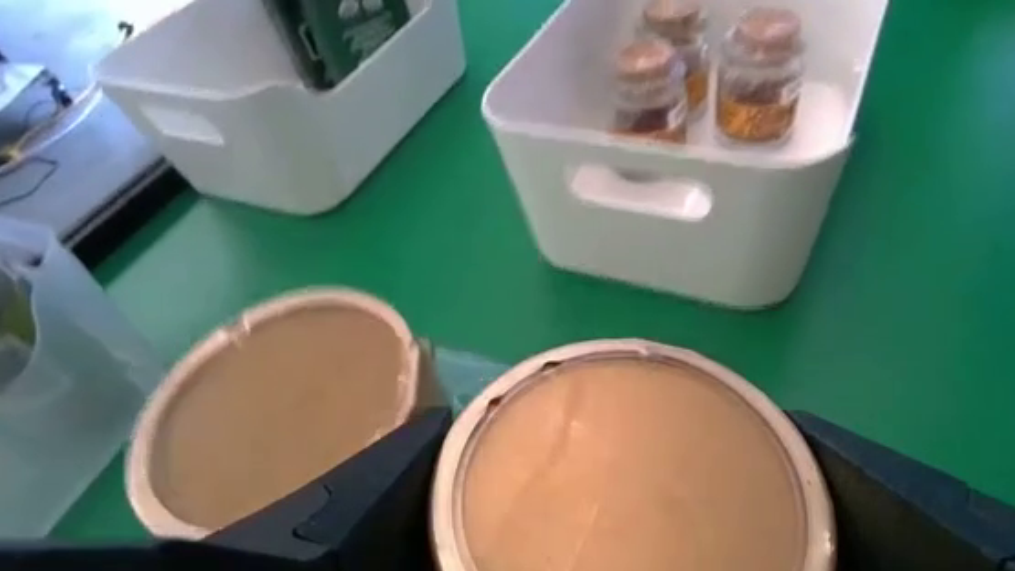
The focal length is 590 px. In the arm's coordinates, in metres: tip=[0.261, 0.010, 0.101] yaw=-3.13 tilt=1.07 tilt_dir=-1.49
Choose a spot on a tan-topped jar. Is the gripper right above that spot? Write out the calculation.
Tan-topped jar: at (631, 498)
Going straight down, the gripper lands at: (601, 439)
Offset right in the image ≈ 0.005 m
Offset up in the image ≈ -0.020 m
Image right, in the arm's axes = (cos(yaw), sin(yaw)) = (cos(-3.13), sin(-3.13)) = (-1.000, -0.012)
Image up, in the arm's axes = (-sin(yaw), cos(yaw)) = (0.012, -1.000)
Move = offset right × image right + offset up × image up = 0.005 × (-1.000, -0.012) + (-0.020) × (0.012, -1.000) = (-0.005, 0.020) m
Target = tip + move = (0.261, 0.010) + (-0.005, 0.020) = (0.256, 0.030) m
Length of the move = √((-0.005)² + 0.020²) = 0.021 m
Lined up (within 0.02 m)? 0.021 ≥ 0.02, so no
